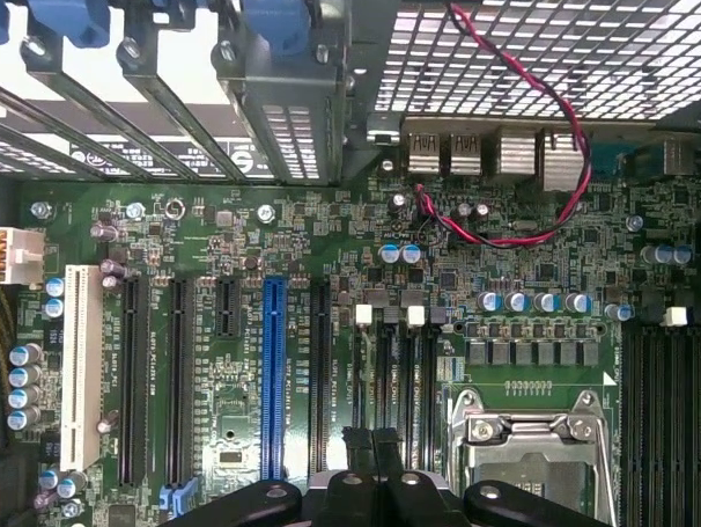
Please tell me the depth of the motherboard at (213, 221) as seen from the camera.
approx. 20.8 centimetres

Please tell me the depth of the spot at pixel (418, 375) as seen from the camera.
approx. 20.7 centimetres

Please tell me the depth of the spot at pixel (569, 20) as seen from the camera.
approx. 11.0 centimetres

